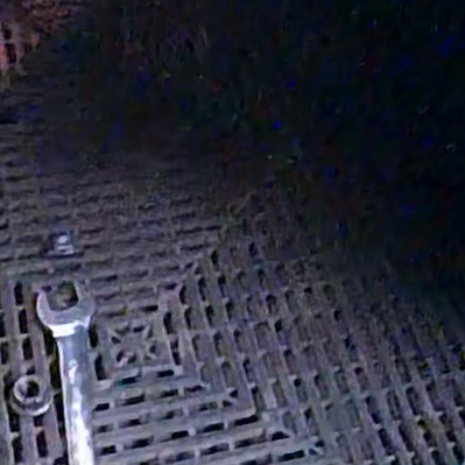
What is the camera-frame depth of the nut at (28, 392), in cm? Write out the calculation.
Edge pixels: (31, 374), (31, 417)
True size across the line of sight ~ 2.4 cm
Size in the image = 417 - 374 = 43 px
Focal length ~ 850 px
Depth = focal length * true size / size in the image = 850 * 2.4 / 43 = 47.4 cm
